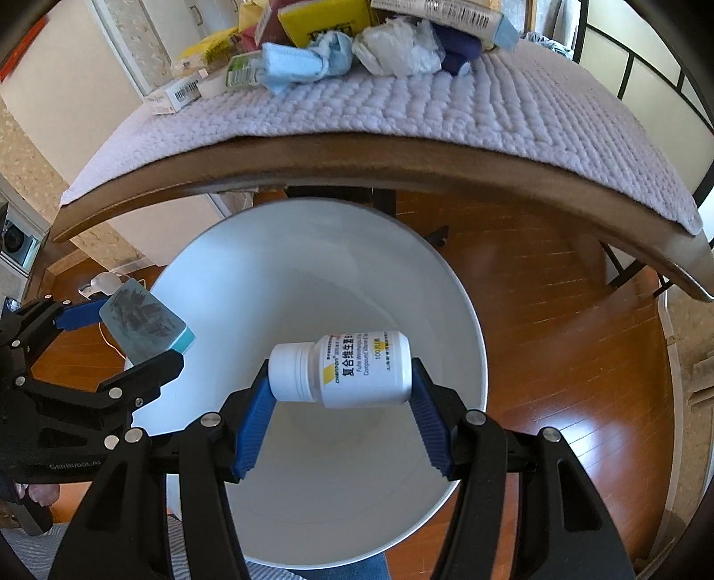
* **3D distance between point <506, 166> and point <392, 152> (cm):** 5.3
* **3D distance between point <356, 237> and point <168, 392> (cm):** 21.8
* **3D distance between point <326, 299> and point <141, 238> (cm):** 137.5
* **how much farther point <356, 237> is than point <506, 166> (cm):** 11.0
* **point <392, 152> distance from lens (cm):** 11.0
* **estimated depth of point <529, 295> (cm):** 95.9
